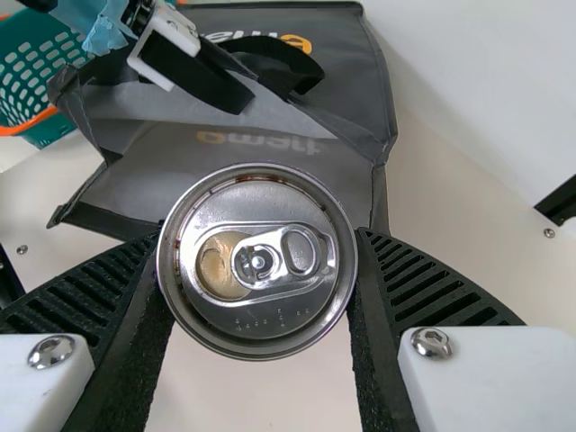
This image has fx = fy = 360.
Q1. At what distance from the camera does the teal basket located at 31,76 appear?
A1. 0.642 metres

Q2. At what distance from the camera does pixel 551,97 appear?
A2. 0.381 metres

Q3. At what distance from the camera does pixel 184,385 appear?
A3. 0.406 metres

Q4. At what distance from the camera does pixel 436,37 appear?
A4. 0.445 metres

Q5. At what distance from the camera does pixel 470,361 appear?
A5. 0.060 metres

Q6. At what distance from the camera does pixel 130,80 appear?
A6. 0.265 metres

